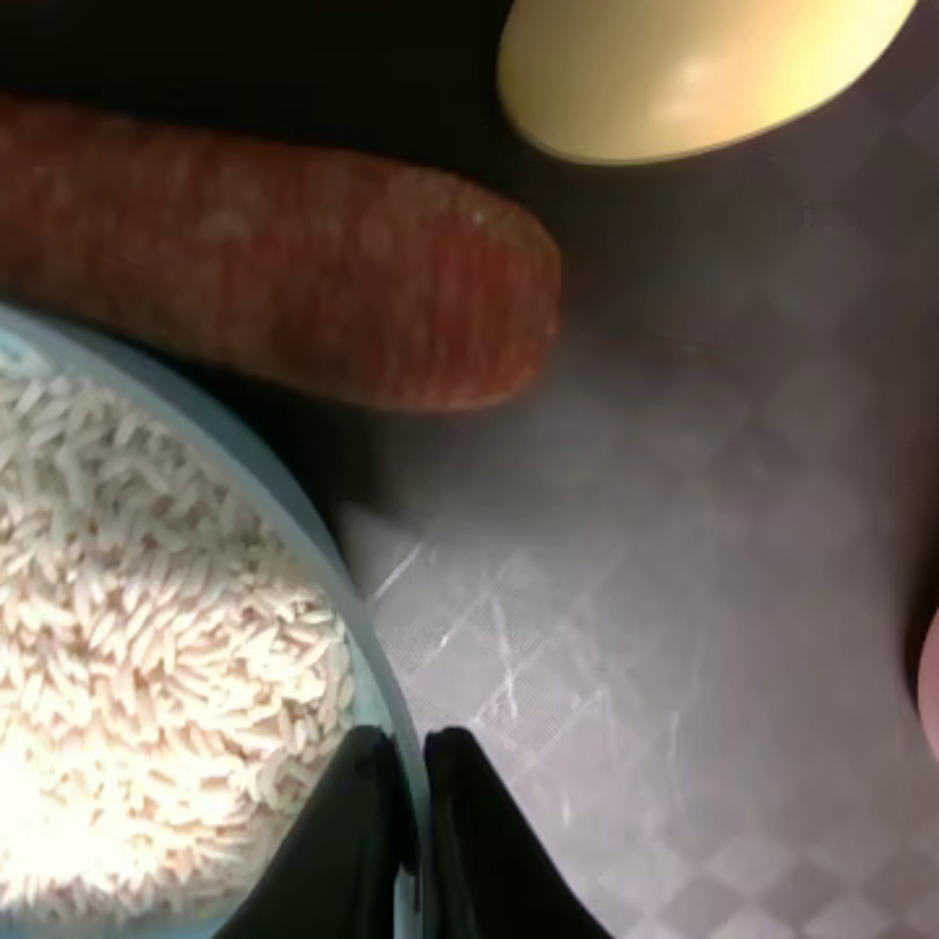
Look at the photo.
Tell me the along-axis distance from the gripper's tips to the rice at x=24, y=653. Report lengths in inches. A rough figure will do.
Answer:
1in
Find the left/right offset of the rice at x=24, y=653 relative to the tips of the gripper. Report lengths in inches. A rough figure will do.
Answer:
2in to the left
